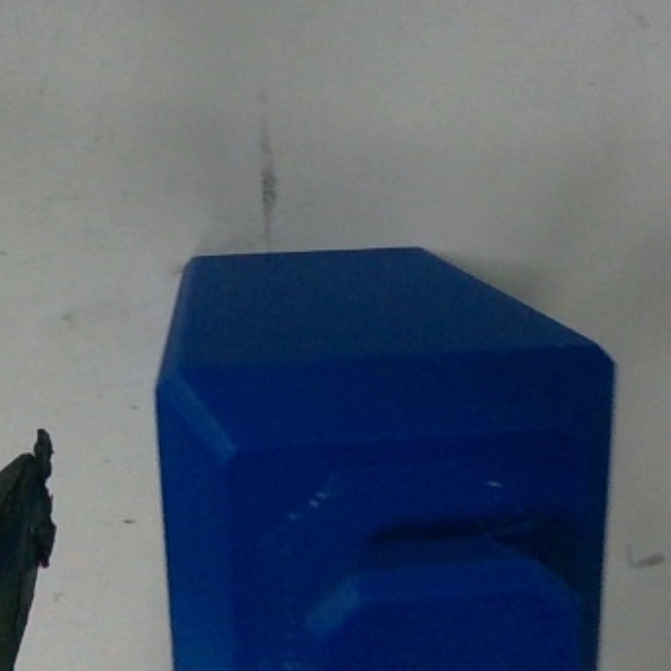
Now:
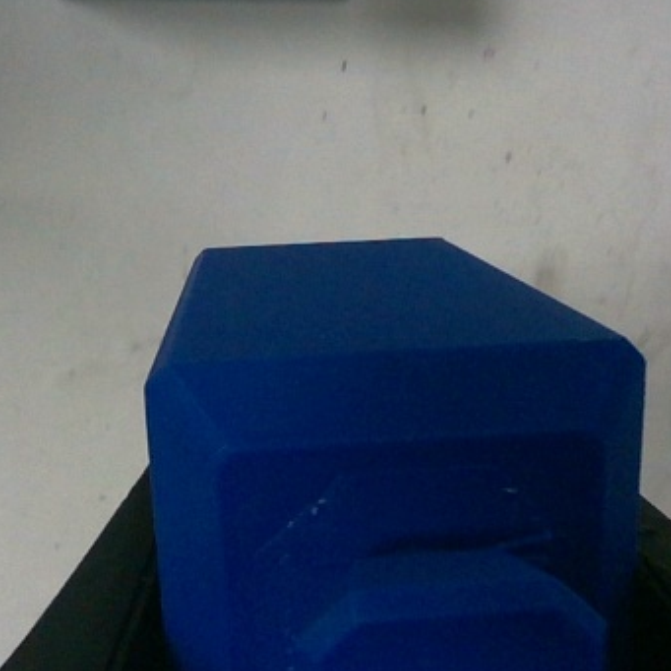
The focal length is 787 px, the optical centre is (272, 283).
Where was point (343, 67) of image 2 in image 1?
out of view
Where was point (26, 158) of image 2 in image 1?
out of view
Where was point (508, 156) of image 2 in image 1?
out of view
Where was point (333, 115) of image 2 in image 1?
out of view
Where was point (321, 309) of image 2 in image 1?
on the gripper
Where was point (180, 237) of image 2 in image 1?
[262, 66]
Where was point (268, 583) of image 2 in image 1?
on the gripper
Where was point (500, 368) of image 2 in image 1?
on the gripper
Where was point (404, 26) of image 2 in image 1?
out of view
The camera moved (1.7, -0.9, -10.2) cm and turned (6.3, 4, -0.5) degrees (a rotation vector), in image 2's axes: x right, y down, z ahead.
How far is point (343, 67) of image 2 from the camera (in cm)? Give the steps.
In image 1: out of view, so can't triangulate
Depth ≈ 24.7 cm
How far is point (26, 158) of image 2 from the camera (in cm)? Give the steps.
In image 1: out of view, so can't triangulate
Depth ≈ 23.2 cm
